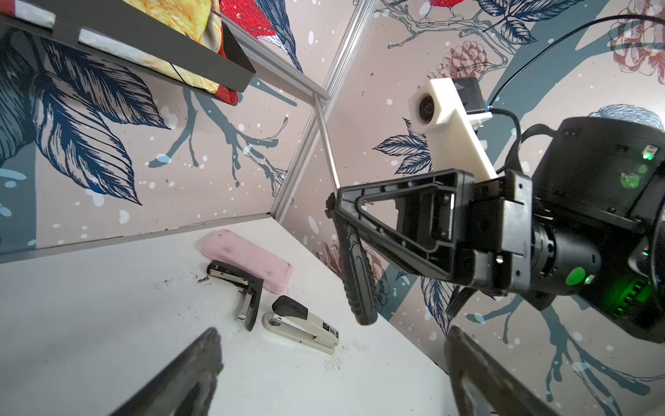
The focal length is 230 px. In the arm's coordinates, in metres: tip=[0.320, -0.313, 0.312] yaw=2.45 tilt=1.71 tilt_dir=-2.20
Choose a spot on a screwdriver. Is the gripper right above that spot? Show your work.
Screwdriver: at (355, 274)
Where the gripper would land: below the image
Gap right in the image ≈ 0.020 m
Gap up in the image ≈ 0.053 m
Image right, in the arm's axes = (cos(yaw), sin(yaw)) = (cos(2.45), sin(2.45)) = (-0.770, 0.638)
Image up, in the arm's axes = (-sin(yaw), cos(yaw)) = (-0.638, -0.770)
Move = gap right × image right + gap up × image up = 0.020 × (-0.770, 0.638) + 0.053 × (-0.638, -0.770) = (-0.049, -0.028) m
Target = tip + move = (0.320, -0.313) + (-0.049, -0.028) = (0.271, -0.341) m
Distance to move = √((-0.049)² + (-0.028)²) = 0.056 m
Lined up (within 0.02 m)? 0.056 ≥ 0.02, so no
